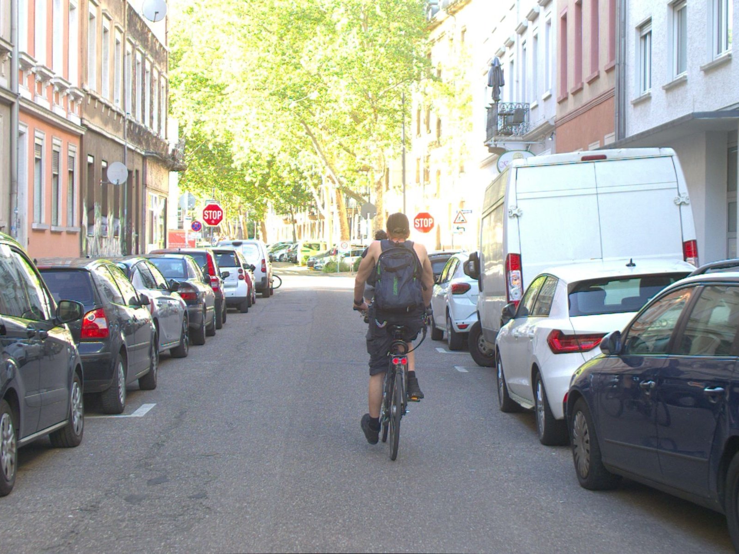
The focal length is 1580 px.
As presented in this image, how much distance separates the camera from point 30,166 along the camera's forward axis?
101 ft

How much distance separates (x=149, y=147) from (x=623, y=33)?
70.5 feet

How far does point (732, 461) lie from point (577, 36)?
1243 inches

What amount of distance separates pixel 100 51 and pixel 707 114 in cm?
1942

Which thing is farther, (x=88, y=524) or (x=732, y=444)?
(x=88, y=524)

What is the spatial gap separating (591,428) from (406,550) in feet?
8.82

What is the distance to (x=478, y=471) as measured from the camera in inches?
435

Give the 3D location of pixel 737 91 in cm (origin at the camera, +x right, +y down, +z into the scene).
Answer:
(532, -266, 2292)

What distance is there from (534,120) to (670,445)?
37.2m

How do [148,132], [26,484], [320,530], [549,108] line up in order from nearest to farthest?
1. [320,530]
2. [26,484]
3. [549,108]
4. [148,132]

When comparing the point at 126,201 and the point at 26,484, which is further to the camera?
the point at 126,201

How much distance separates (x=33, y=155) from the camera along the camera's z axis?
30977 millimetres

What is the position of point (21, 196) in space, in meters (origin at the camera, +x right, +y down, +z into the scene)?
(-6.72, -1.54, 30.41)

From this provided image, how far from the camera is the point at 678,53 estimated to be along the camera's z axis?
2694cm

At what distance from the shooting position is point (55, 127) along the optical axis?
111 feet

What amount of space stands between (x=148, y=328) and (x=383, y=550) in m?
6.60

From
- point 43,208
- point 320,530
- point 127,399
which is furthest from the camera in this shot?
point 43,208

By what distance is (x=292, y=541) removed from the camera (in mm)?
8084

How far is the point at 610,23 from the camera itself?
34.2 m

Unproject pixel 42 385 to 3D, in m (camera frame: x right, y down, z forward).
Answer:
(-2.19, 0.72, 10.55)

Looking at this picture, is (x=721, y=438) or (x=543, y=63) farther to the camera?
(x=543, y=63)

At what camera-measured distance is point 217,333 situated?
2469 centimetres

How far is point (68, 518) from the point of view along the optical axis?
9.01 m
